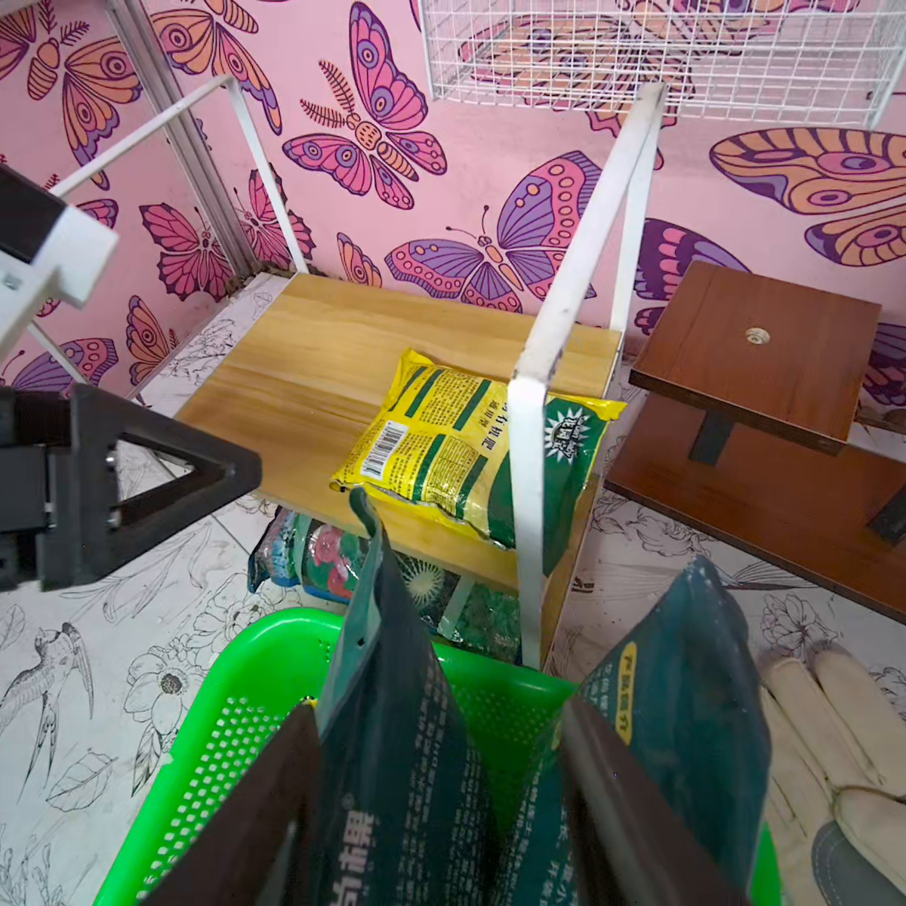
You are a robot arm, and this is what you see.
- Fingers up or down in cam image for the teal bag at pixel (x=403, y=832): Down.
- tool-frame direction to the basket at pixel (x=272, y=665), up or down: Down.
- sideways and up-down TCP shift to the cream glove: 28.3 cm to the right and 27.9 cm down.
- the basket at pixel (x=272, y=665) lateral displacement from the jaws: 13.8 cm to the left.
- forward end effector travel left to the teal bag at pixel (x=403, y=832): 3.2 cm.
